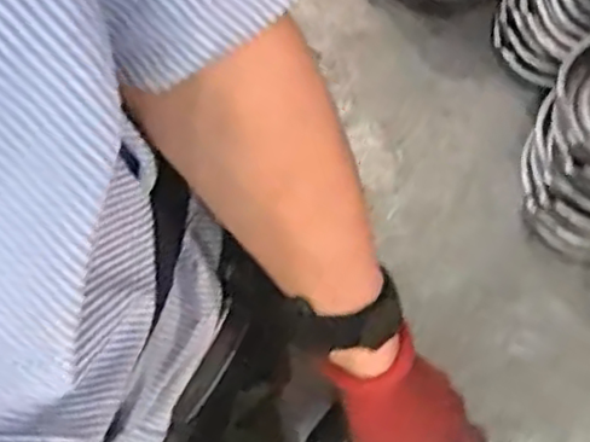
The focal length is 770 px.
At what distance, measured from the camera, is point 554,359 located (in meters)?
0.52

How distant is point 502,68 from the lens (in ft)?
1.95

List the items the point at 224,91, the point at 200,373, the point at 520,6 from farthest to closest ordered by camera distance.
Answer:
the point at 520,6 > the point at 200,373 > the point at 224,91

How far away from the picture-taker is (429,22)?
63.2 cm

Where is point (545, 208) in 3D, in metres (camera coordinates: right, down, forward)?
(0.166, -0.008, 0.496)

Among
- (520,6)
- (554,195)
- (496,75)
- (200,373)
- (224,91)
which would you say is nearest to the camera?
(224,91)

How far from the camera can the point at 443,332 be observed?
0.54 metres

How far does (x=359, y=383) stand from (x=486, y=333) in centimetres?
17.2

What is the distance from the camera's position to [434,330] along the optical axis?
541mm

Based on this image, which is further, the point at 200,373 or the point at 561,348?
the point at 561,348

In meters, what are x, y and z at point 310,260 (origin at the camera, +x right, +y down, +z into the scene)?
(0.007, 0.018, 0.351)

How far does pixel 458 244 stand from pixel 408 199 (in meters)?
0.05

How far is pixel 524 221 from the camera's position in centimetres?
54.5

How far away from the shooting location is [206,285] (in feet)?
1.26

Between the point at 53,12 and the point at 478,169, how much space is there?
1.188 ft

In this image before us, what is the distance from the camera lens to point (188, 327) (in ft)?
1.26

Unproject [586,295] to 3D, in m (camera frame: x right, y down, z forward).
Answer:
(0.205, 0.052, 0.524)

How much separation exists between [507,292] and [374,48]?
231 mm

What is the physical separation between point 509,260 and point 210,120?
307mm

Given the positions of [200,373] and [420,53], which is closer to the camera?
[200,373]

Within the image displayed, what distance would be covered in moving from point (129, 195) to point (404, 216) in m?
0.27

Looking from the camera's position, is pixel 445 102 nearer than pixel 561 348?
No

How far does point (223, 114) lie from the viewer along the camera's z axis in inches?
11.98
